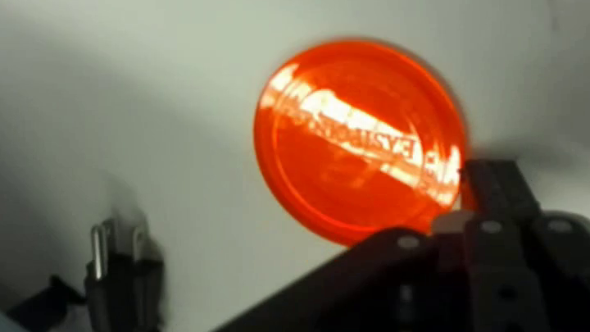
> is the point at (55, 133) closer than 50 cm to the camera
Yes
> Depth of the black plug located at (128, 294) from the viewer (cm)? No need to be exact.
22 cm
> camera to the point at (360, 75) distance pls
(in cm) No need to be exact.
17 cm
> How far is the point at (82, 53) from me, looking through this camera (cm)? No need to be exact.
22 cm
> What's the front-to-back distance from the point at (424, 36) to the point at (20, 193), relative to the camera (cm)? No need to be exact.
9 cm
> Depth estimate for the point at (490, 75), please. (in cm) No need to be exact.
16 cm
